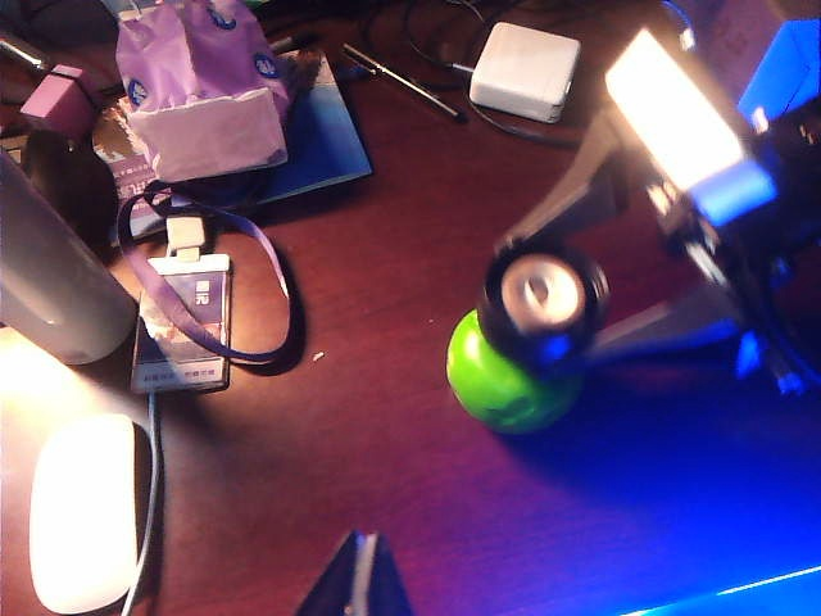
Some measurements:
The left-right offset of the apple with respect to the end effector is 5.3 cm to the right.
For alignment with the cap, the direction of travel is right.
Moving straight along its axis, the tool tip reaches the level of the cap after 18.7 cm.
